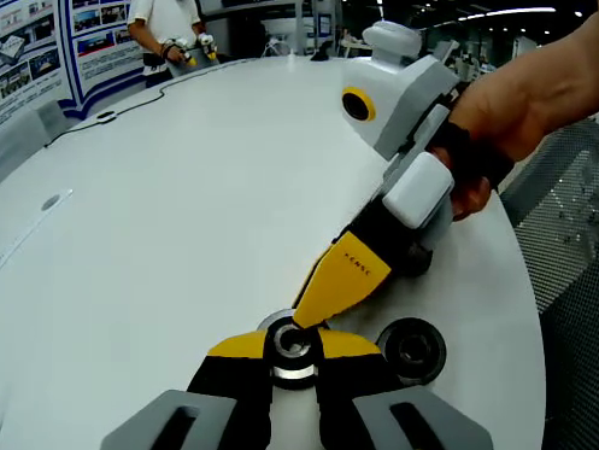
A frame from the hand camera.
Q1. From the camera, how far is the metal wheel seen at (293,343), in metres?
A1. 0.127 metres

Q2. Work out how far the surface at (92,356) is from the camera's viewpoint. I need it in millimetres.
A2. 117 millimetres

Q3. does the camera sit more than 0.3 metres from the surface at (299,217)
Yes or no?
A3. No

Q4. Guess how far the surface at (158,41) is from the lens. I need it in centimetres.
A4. 95.1 centimetres

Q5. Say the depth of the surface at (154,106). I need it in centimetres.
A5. 57.7 centimetres

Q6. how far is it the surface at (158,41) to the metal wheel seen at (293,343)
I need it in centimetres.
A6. 152.2 centimetres

